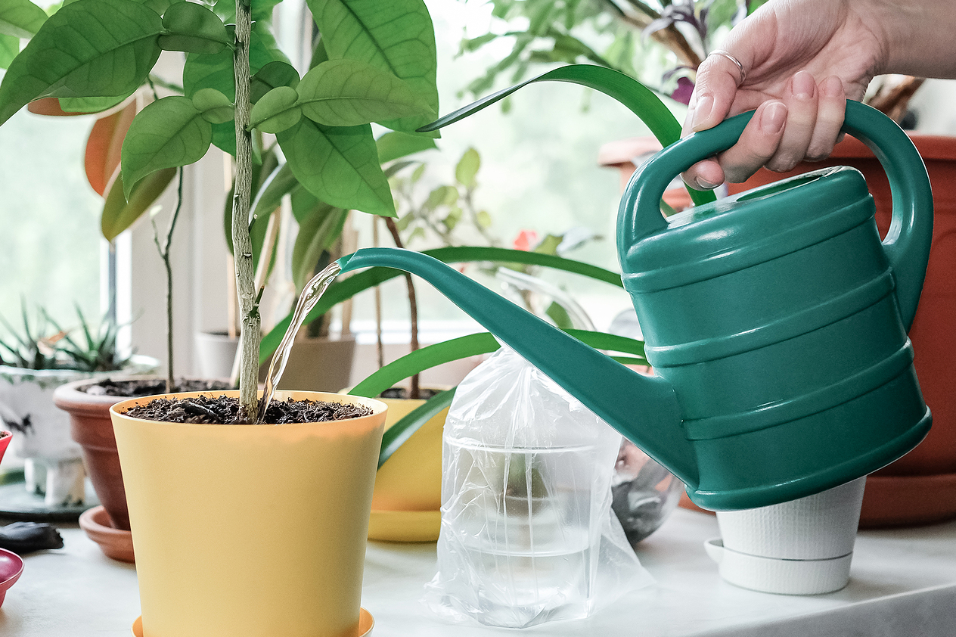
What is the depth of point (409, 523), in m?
0.695
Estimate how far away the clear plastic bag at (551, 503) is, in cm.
56.8
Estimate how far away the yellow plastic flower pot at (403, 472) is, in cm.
69.1
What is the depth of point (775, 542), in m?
0.586
